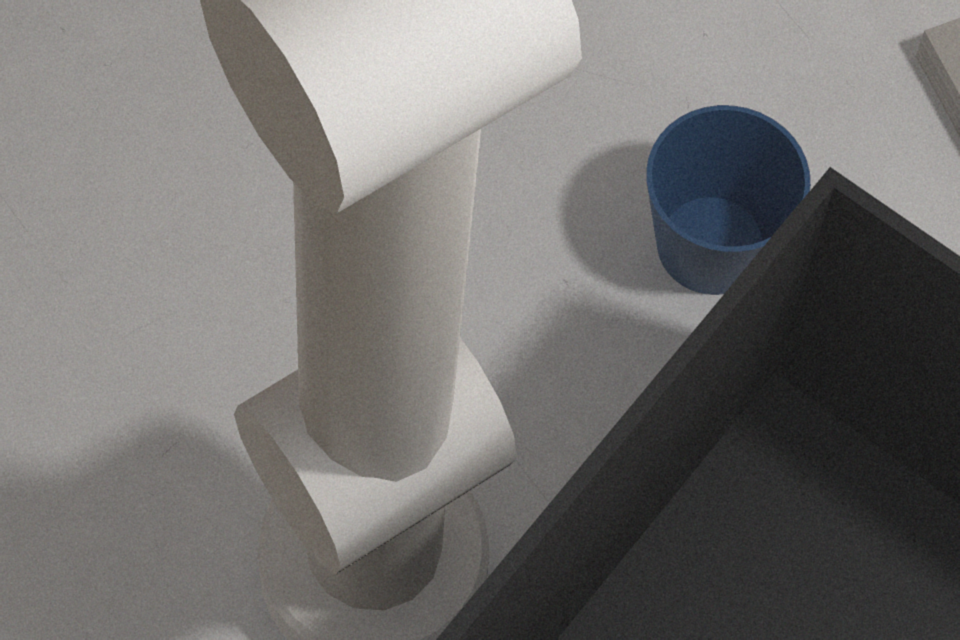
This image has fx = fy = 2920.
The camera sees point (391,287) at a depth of 1.11 m.
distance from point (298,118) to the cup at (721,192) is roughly 0.66 m
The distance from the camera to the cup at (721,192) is 1.60 m.
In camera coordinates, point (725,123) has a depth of 1.55 m.
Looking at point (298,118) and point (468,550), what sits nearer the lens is point (298,118).
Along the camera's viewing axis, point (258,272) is 1.58 m out.
